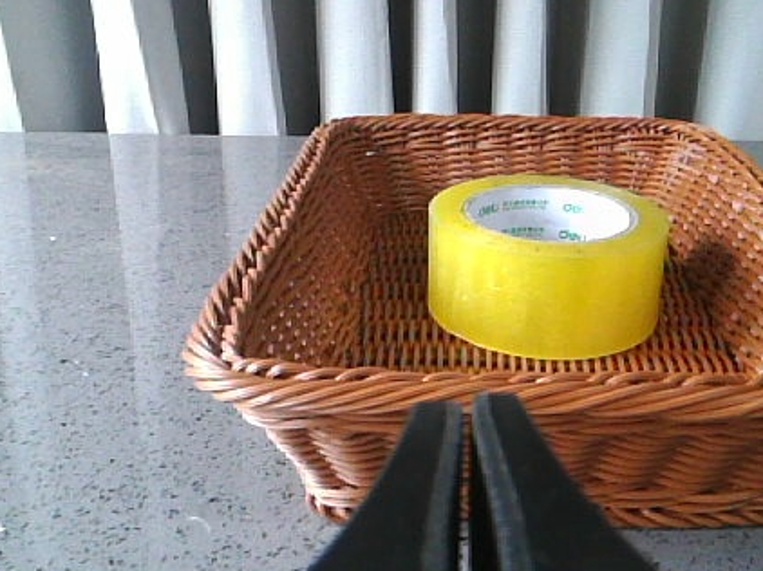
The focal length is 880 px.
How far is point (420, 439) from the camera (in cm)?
9.8
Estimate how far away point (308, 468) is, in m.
0.285
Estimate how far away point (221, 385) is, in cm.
25.2
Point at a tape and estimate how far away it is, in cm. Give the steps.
Pixel: (545, 261)
Endpoints: (429, 267), (662, 267)
Apparent span = 662 − 429 = 233 px
Actual span ≈ 10.4 cm
Distance = focal length × actual span ÷ apparent span = 880 × 10.4 ÷ 233 = 39.3 cm
